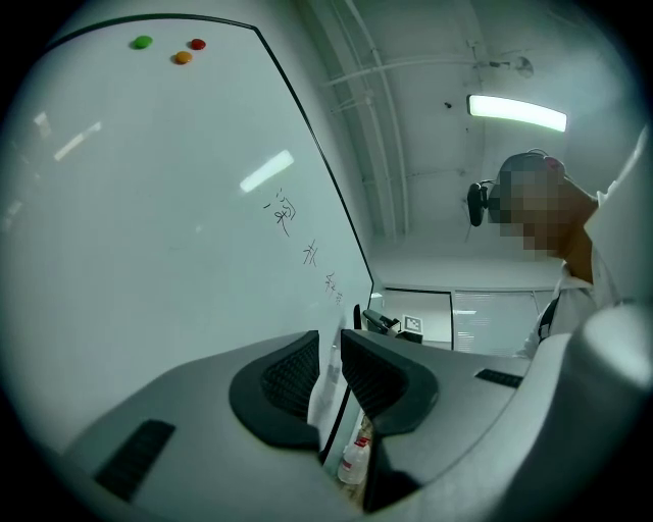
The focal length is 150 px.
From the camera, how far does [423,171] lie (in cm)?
182.1

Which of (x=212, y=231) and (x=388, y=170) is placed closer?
(x=212, y=231)

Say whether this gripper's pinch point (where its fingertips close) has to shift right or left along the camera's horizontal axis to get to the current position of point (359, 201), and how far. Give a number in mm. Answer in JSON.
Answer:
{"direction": "right", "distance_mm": 425}

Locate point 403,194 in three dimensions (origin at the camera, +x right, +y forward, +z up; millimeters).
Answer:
(1102, 2048, 939)

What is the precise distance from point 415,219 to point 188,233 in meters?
2.958

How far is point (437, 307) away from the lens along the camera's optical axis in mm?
1723

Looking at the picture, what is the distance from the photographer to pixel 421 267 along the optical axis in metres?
2.118

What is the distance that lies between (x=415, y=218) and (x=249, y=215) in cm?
284.5

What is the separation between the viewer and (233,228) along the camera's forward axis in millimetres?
208

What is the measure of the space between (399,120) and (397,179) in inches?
32.39

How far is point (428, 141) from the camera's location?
150.8 centimetres

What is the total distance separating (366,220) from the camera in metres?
2.411

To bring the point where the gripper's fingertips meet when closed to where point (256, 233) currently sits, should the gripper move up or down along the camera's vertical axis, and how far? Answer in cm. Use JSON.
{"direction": "up", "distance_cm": 9.3}

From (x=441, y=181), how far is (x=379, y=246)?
4.737 feet

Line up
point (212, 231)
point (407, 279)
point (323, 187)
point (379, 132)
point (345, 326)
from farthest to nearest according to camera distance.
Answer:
point (407, 279) > point (379, 132) > point (345, 326) > point (323, 187) > point (212, 231)

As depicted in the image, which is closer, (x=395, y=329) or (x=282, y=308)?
(x=282, y=308)

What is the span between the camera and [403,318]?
1.394 feet

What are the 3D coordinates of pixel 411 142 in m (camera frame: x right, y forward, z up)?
(1.085, 1.591, 1.517)

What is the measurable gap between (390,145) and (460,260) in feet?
6.478

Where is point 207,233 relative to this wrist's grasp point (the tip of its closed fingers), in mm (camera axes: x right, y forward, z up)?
(-171, 64, 85)

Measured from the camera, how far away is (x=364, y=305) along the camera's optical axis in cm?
77.2

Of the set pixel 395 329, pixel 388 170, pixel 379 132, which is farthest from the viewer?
pixel 388 170

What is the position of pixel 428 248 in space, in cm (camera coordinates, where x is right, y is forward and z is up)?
(163.6, 228.1, 15.4)

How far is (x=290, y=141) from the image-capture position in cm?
31.0

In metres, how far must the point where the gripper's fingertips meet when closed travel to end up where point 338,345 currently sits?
0.460

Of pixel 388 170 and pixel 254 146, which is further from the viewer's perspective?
pixel 388 170

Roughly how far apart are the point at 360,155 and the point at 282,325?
7.721ft
